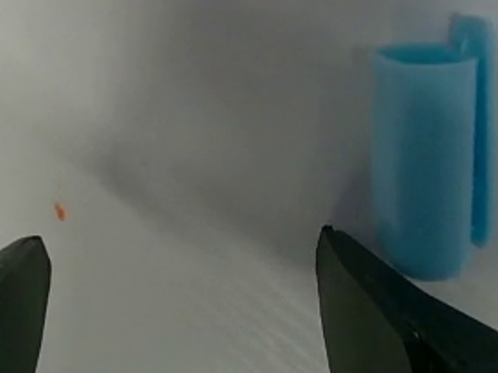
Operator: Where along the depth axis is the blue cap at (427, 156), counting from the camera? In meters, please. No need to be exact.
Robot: 0.13 m
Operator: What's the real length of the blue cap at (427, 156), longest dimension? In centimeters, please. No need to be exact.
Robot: 4 cm
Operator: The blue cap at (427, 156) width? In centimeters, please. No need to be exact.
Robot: 2 cm
